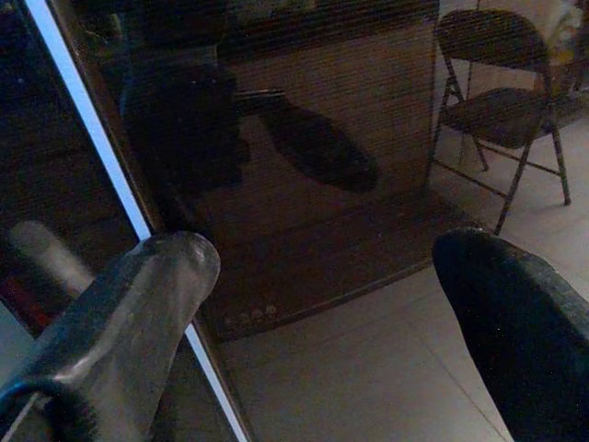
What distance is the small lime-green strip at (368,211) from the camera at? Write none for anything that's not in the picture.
none
Locate a folding chair and estimate the distance from the camera (centimetres). Write none for anything that's not in the picture.
(497,102), 13.8 cm
